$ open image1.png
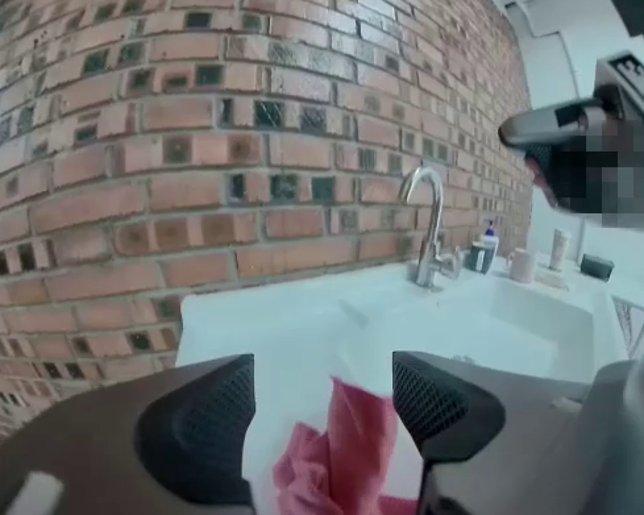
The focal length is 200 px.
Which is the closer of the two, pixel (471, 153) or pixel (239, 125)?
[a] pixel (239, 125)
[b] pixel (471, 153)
a
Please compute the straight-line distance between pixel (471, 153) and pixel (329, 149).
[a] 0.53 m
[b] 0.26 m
a
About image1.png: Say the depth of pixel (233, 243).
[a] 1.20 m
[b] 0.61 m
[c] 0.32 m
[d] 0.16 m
c
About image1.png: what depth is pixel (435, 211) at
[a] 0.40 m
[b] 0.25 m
a
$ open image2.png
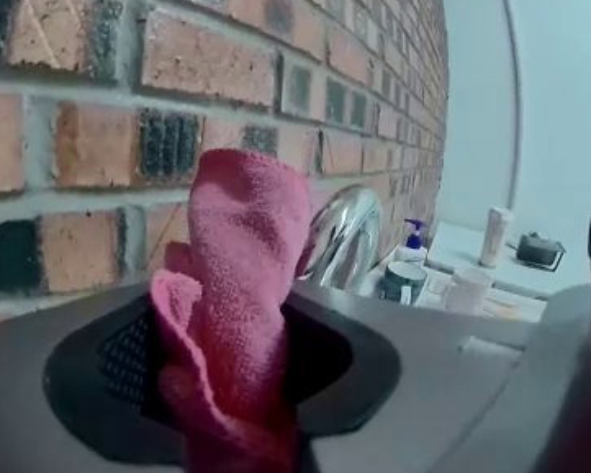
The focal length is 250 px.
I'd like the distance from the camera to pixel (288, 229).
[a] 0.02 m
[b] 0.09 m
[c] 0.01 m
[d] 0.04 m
b
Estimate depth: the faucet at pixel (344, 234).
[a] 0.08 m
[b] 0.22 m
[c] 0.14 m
c
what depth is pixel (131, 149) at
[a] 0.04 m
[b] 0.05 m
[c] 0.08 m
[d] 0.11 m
d
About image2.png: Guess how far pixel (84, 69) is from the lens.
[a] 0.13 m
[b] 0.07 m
b
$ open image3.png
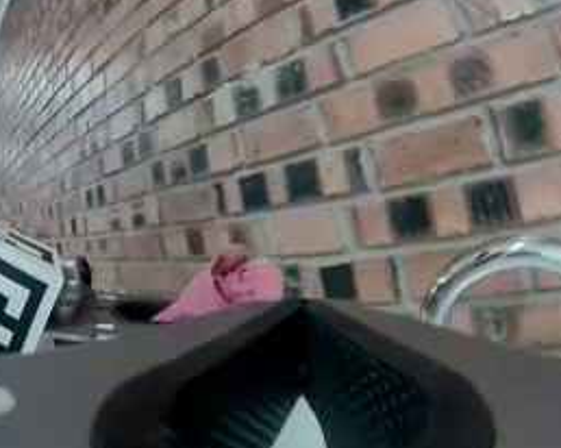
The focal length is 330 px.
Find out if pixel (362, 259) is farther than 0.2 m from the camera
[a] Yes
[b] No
a
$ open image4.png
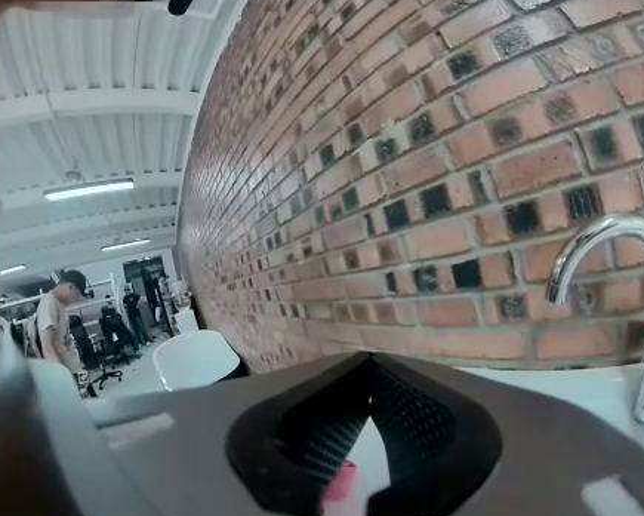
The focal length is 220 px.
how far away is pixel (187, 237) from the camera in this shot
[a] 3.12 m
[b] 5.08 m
a
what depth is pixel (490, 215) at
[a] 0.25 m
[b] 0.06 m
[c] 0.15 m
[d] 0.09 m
a
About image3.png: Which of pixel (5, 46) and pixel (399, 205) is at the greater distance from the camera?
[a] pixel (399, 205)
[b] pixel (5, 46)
b
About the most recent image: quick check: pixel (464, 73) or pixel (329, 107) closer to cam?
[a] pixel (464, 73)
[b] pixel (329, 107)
a
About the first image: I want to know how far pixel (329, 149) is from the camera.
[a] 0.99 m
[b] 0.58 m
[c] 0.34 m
c
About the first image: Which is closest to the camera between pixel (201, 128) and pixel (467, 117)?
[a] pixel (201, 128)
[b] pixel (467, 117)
a
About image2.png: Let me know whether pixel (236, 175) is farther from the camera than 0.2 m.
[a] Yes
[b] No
b
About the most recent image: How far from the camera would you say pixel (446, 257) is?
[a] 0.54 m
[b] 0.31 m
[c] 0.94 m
b
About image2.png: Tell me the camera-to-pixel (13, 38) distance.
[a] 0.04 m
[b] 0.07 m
a
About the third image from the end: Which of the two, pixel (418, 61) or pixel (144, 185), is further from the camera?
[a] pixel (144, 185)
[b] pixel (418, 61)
b
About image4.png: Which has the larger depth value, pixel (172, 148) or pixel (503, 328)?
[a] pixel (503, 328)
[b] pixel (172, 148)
b
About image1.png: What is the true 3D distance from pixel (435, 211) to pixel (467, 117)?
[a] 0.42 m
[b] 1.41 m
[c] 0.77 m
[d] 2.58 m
a
